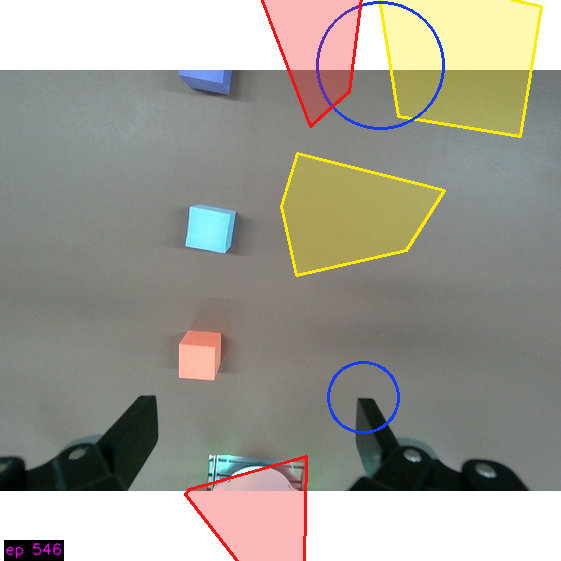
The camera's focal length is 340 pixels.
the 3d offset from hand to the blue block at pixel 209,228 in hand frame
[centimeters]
9.4 to the left, 9.9 up, 35.6 forward
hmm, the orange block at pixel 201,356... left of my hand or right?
left
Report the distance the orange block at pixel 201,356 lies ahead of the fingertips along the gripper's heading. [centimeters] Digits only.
39.0
